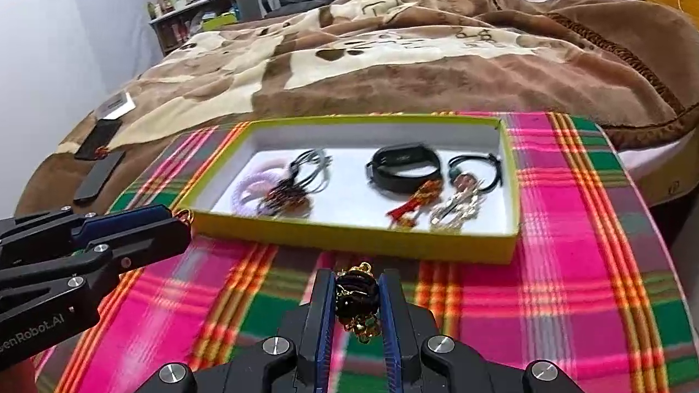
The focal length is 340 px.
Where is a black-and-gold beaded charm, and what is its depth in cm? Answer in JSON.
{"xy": [357, 296], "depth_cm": 12.1}
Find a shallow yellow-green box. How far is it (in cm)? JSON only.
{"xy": [483, 241], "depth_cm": 20.6}
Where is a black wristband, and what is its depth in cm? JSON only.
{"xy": [406, 154], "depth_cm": 31.2}
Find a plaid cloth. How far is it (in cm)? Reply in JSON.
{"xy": [587, 296], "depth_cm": 18.1}
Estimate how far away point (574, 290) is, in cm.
18.8
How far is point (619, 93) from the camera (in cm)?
47.6
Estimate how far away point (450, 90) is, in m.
0.587
